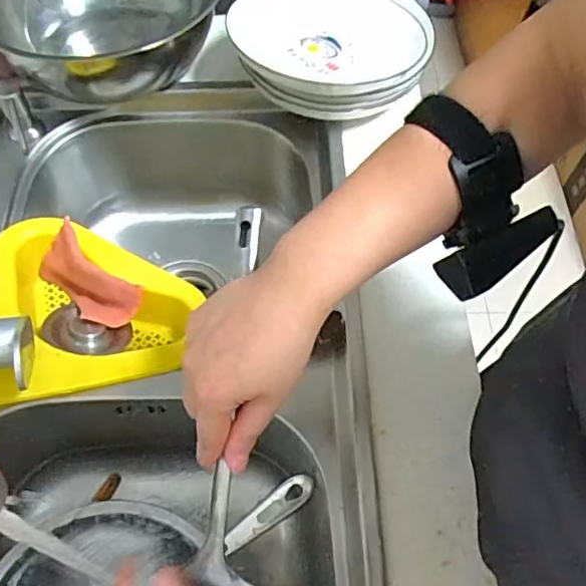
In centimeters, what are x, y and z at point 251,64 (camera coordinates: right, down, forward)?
(-4.0, -21.5, 55.1)

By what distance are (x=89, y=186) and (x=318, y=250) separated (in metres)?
0.462

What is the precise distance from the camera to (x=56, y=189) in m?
0.649

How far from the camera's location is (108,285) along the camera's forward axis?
1.838 feet

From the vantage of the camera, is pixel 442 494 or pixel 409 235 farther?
pixel 442 494

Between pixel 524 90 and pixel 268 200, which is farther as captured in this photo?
pixel 268 200

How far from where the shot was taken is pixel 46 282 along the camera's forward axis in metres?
0.612

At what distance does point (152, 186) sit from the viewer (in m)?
0.727

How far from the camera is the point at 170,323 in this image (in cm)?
59.1

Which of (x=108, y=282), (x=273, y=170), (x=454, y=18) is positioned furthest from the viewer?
(x=454, y=18)

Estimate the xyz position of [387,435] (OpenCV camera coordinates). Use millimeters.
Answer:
(76, 116, 472)

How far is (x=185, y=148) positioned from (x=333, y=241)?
42.2 centimetres

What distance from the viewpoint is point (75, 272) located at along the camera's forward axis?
0.570 m

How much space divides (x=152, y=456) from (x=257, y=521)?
16.5 centimetres

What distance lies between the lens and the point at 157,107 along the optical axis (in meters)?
0.657

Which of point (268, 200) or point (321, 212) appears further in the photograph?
point (268, 200)

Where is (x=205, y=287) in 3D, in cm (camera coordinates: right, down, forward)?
(-11.5, -0.7, 75.1)

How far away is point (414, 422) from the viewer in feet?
1.572

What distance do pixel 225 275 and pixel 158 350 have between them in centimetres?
24.8

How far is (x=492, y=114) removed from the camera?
313 mm

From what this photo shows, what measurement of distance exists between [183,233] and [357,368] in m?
0.373

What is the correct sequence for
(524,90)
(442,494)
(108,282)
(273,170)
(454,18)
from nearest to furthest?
(524,90)
(442,494)
(108,282)
(273,170)
(454,18)

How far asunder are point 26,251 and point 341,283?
381 millimetres
